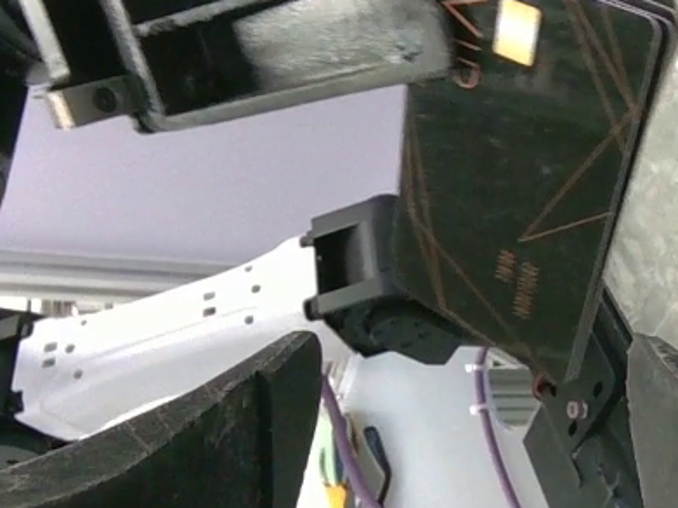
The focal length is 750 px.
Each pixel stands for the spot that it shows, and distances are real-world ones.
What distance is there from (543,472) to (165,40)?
1.226 feet

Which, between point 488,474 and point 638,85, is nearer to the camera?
point 638,85

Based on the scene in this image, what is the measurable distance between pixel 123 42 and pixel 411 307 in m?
0.247

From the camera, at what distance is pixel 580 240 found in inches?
5.45

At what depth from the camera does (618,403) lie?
0.396 m

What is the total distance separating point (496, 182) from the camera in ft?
0.490

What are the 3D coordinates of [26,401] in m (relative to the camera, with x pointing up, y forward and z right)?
(-0.083, 0.469, -0.171)

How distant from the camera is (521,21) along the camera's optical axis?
13.1 centimetres

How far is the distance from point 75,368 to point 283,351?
360mm

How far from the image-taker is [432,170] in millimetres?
161

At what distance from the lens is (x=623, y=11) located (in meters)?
0.115

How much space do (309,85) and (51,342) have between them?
1.178 ft

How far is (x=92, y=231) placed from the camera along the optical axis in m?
0.764

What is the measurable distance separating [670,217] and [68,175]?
1.757 feet

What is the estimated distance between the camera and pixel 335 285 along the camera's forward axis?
16.63 inches

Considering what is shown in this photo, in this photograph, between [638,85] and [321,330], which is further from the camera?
[321,330]

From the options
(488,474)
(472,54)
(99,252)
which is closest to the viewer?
(472,54)

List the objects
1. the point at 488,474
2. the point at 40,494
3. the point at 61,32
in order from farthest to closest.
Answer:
1. the point at 488,474
2. the point at 61,32
3. the point at 40,494

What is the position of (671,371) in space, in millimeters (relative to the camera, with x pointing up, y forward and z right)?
(-18, 105, 49)

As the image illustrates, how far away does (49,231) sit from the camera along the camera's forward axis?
0.757m

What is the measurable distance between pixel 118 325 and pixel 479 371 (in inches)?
9.94

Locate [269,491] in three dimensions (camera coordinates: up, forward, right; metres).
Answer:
(-0.036, 0.118, -0.010)

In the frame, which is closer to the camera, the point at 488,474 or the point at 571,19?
the point at 571,19
